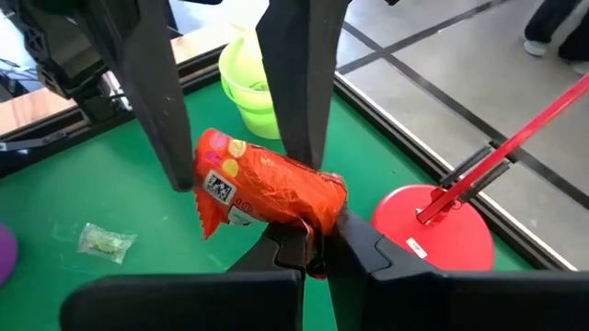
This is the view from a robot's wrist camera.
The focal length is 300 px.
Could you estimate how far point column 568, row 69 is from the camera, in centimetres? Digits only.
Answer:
183.5
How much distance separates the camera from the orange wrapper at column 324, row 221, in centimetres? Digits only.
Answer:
8.0
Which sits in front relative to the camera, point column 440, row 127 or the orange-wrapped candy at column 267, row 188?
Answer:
orange-wrapped candy at column 267, row 188
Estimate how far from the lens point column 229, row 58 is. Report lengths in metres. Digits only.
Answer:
0.450
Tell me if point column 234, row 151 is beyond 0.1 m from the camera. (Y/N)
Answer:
N
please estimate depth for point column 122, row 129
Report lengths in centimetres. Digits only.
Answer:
51.3
